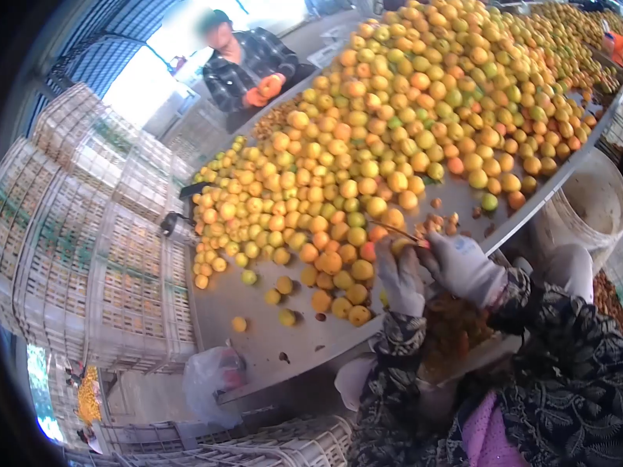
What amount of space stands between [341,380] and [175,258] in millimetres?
746

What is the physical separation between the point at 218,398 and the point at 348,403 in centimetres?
40.2

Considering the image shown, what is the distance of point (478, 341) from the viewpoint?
0.53 metres

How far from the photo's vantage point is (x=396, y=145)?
0.55 metres

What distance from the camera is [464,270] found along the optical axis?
0.882 feet

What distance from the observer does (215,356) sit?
551 millimetres

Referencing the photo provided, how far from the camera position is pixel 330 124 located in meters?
0.59

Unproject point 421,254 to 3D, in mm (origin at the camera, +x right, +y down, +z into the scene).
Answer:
(155, 30, 314)

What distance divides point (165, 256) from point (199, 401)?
1.682ft

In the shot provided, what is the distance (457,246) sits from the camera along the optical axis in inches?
10.97

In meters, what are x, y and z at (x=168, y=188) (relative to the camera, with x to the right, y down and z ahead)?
(-0.699, -0.212, 0.990)

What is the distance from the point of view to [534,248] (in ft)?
1.95

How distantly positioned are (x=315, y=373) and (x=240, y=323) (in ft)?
0.93

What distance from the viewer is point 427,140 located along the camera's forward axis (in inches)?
19.68

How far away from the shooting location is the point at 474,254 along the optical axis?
0.895 feet

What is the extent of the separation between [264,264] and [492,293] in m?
0.58

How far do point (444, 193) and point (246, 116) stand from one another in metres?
0.95

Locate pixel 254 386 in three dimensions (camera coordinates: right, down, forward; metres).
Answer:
(-0.153, 0.364, 0.482)
